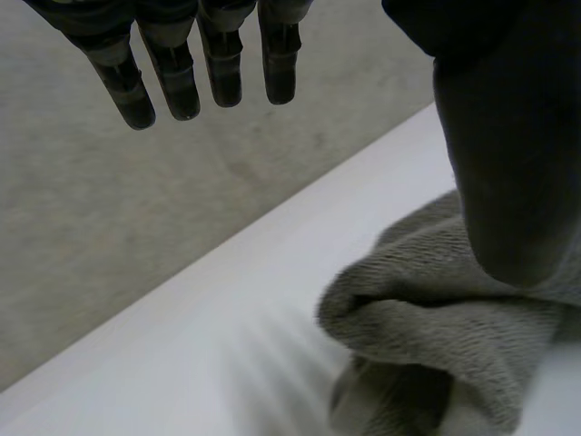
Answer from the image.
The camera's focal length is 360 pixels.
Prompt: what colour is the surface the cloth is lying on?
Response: white

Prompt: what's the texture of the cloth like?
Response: fuzzy, like terry towel

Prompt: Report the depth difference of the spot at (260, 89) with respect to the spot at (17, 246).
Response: 13 centimetres.

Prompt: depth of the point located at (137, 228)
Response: 63 centimetres.

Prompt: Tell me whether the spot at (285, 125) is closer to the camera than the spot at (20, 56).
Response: No.

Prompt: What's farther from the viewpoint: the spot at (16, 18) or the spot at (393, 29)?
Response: The spot at (393, 29).

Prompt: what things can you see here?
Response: black robot fingers, a grey cloth, a white surface and a grey floor-like area

